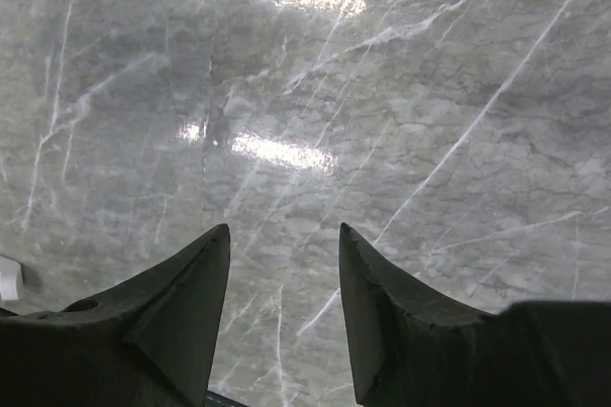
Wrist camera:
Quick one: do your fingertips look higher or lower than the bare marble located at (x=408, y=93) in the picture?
Lower.
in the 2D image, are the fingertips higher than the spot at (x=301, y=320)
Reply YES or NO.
YES.
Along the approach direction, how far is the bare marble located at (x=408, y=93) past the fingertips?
About 123 mm.
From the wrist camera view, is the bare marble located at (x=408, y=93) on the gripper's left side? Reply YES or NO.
NO.
